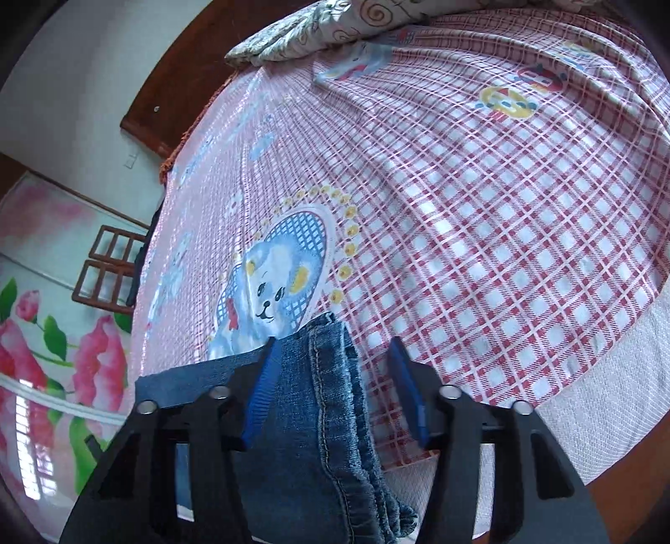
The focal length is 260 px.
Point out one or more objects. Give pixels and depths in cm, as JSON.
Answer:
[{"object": "printed bear", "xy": [272, 285], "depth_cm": 17.4}, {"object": "headboard", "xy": [176, 96], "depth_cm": 107.3}, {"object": "hem", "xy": [335, 377], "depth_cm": 11.6}]

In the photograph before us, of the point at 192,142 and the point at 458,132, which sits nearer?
the point at 458,132

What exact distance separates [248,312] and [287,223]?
72mm

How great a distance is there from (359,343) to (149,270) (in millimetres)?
817

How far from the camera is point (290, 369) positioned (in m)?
0.13

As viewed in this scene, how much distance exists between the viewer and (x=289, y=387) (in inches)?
5.04

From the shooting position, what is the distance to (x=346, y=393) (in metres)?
0.11

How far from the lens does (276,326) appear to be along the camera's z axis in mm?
158

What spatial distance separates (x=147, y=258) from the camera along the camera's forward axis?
2.651ft

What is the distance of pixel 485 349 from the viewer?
0.261 feet

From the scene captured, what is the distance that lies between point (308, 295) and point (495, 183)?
4.47 inches

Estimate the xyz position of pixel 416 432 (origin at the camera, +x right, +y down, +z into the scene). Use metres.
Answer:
(0.024, 0.044, 0.064)

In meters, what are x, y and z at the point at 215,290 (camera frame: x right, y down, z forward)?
(-0.122, 0.009, 0.243)

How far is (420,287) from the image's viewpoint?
104 millimetres

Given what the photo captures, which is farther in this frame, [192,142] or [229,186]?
[192,142]

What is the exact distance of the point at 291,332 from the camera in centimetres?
14.6

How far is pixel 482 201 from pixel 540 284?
4.3 centimetres

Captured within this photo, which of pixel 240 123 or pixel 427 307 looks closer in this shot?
pixel 427 307
